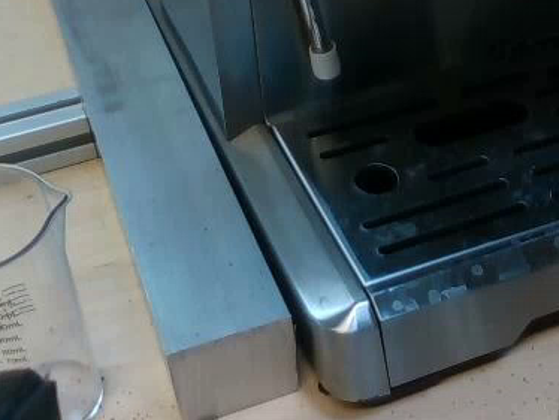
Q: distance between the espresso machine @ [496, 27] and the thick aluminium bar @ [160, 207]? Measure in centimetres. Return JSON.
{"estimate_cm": 18.5}
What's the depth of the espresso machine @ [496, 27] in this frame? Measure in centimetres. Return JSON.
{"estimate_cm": 44.1}
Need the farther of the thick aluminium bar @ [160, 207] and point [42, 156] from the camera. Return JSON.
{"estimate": "point [42, 156]"}
